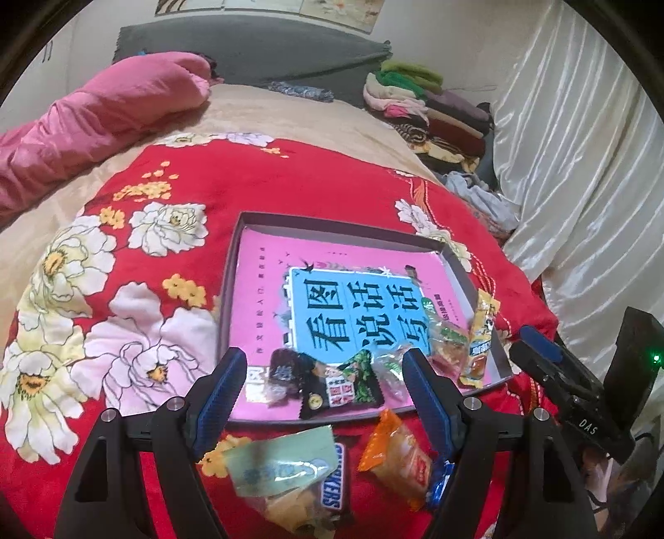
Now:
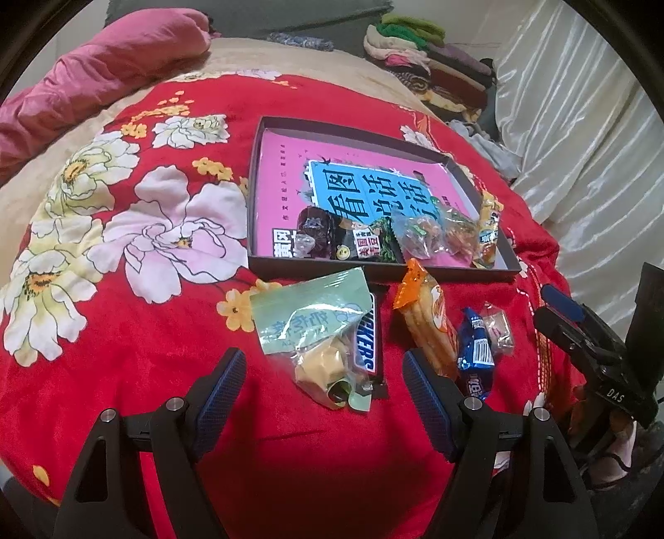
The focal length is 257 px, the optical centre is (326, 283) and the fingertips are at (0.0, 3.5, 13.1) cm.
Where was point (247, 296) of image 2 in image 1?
[219, 447]
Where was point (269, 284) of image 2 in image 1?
[240, 440]
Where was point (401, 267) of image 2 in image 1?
[374, 416]
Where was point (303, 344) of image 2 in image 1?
[272, 492]
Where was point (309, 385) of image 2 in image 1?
[277, 524]
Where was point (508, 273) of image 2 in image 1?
[499, 383]
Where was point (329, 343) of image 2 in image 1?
[295, 496]
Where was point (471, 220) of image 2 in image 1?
[462, 330]
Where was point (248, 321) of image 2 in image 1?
[222, 469]
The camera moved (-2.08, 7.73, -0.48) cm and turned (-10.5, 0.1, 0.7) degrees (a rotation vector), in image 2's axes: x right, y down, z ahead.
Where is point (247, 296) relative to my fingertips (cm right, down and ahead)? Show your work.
Same point in image 1: (219, 447)
Lens distortion: too large to triangulate
Depth ~ 15.9 cm
Right of the camera ~ -5.1 cm
Down from the camera ~ 0.8 cm
From the fingertips = (right, down, depth) - fingertips = (-5.1, 0.8, 15.9) - (0.0, 3.5, 13.1) = (-5.1, -2.7, 2.8) cm
Is that point where the fingertips would close? no
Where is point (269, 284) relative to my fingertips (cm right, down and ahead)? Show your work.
Same point in image 1: (240, 440)
Lens distortion: too large to triangulate
Depth ~ 16.5 cm
Right of the camera = (x - centre x) * depth / focal length = (269 - 326) * 16.5 / 257 = -3.7 cm
Down from the camera = (y - centre y) * depth / focal length = (284 - 283) * 16.5 / 257 = 0.1 cm
From the fingertips = (right, down, depth) - fingertips = (-3.7, 0.1, 16.5) - (0.0, 3.5, 13.1) = (-3.7, -3.4, 3.4) cm
Is that point where the fingertips would close? no
